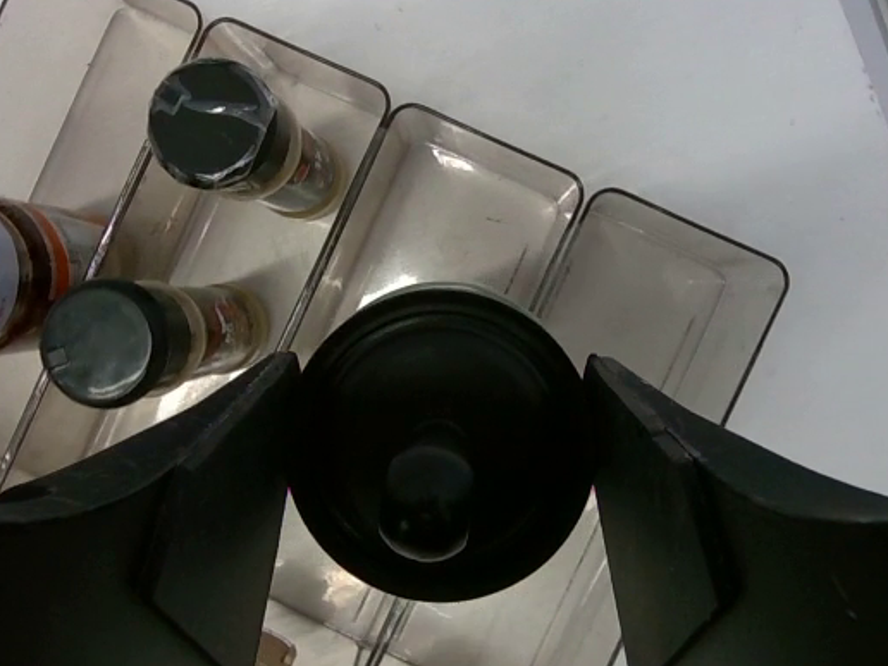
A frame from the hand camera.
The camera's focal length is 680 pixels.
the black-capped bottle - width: 57 millimeters
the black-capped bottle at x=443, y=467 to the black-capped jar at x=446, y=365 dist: 24 millimeters
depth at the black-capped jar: 122 millimeters
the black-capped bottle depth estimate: 102 millimeters
